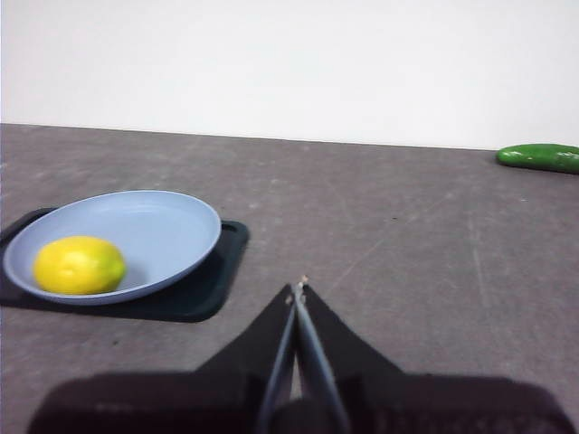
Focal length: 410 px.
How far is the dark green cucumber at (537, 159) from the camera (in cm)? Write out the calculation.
Real size: about 4.2 cm
Edges: (536, 169), (539, 143)
Apparent size = sqrt((539 - 536)^2 + (169 - 143)^2) = 26 px
Distance = focal length * real size / apparent size = 410 * 4.2 / 26 = 66.2 cm
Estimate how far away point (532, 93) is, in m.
0.724
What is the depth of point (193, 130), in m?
0.805
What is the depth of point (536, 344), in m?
0.346
